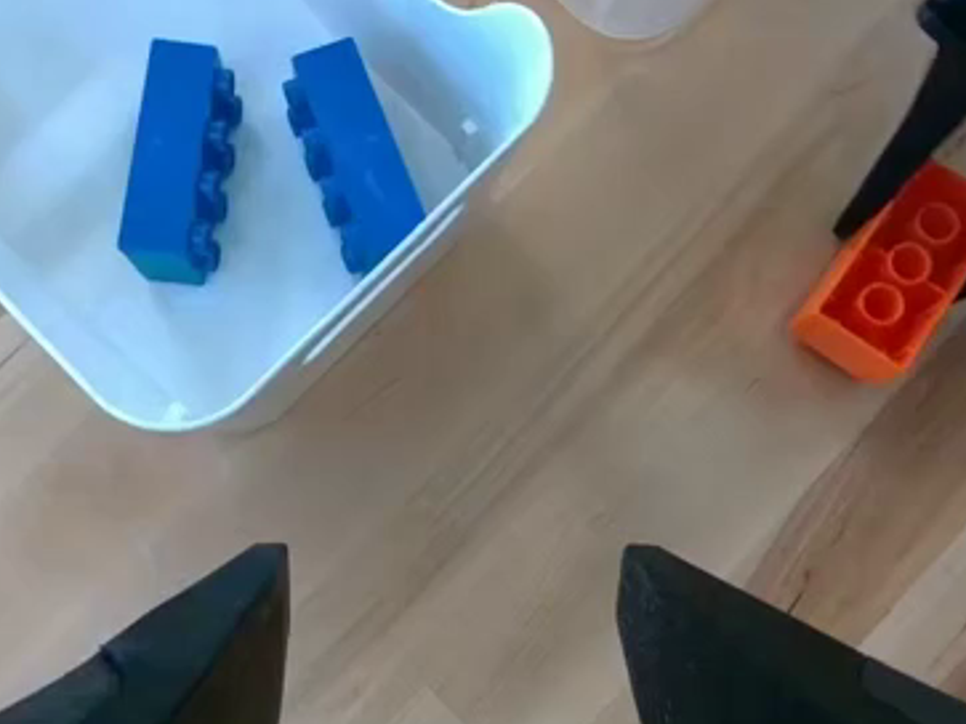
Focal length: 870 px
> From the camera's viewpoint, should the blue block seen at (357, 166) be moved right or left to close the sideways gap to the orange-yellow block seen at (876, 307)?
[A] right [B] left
[A]
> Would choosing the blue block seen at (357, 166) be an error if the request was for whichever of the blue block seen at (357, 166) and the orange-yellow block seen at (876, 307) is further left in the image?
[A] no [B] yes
[A]
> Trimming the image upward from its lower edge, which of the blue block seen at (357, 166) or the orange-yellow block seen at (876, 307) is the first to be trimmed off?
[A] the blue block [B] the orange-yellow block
[B]
